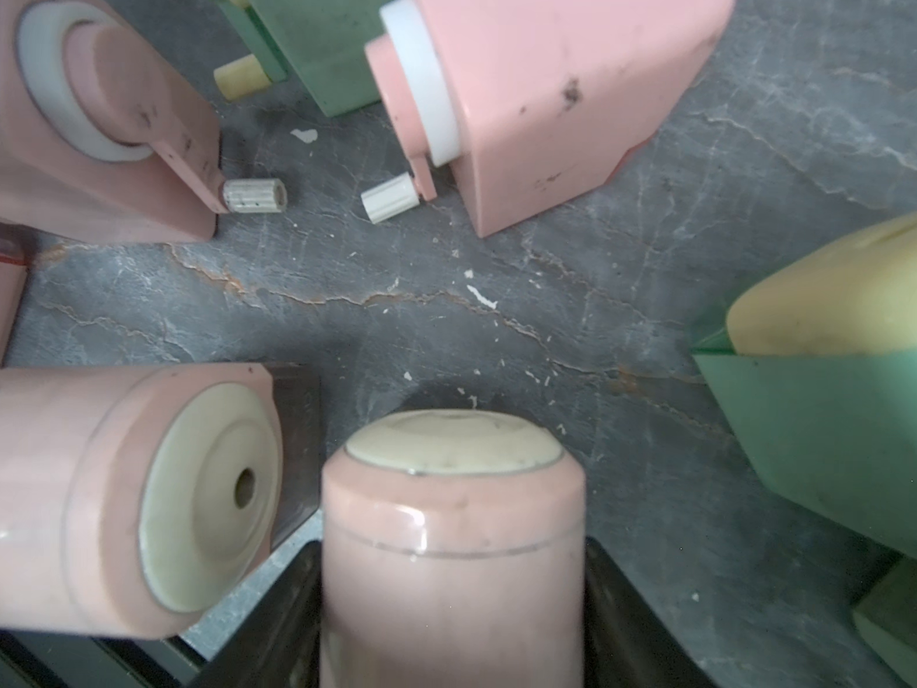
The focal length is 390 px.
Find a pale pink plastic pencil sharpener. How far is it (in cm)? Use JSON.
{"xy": [452, 509], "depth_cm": 6.5}
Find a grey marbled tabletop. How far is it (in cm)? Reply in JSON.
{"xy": [507, 315], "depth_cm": 15.4}
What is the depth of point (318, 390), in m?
0.16
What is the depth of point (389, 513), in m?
0.07
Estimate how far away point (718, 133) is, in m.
0.15
